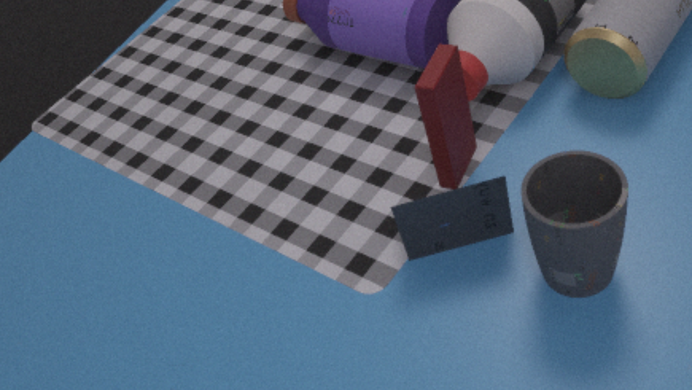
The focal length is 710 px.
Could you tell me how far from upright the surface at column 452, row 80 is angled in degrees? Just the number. 0
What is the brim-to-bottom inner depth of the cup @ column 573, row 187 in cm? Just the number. 6
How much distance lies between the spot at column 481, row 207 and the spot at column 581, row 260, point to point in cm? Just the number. 7
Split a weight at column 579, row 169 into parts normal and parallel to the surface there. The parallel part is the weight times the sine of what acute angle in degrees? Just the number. 89
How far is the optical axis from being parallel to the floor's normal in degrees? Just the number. 45
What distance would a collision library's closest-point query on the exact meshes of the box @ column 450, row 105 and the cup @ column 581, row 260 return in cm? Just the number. 7
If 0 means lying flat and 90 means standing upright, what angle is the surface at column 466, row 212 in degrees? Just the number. 90
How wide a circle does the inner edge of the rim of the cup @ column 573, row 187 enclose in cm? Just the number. 4
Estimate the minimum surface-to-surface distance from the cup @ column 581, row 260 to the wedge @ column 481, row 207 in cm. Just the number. 2
